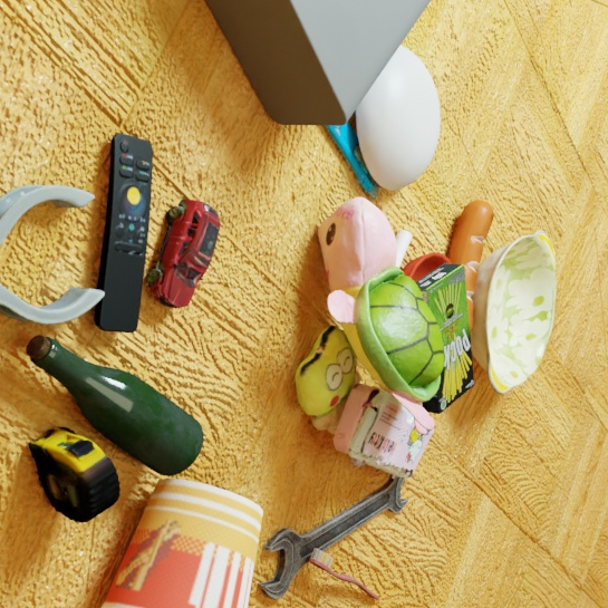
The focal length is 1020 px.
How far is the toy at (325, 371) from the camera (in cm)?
103.0
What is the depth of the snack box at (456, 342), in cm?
113.9
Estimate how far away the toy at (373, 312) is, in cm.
99.7
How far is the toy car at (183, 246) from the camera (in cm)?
84.6
